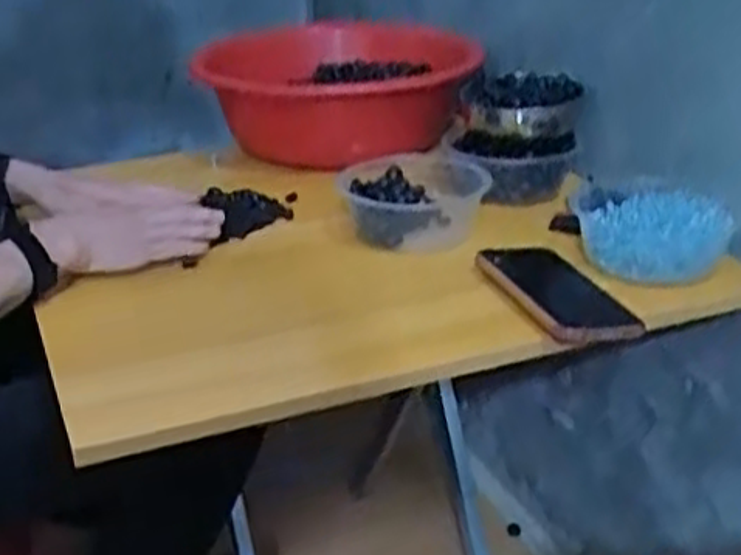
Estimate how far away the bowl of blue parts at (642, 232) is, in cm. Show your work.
Edges: (569, 206), (730, 240)
Physical size ≈ 15.4 cm
Size in the image = sqrt((730 - 569)^2 + (240 - 206)^2) = 165 px
Focal length ≈ 970 px
Depth = focal length * physical size / size in the image = 970 * 15.4 / 165 = 90.5 cm
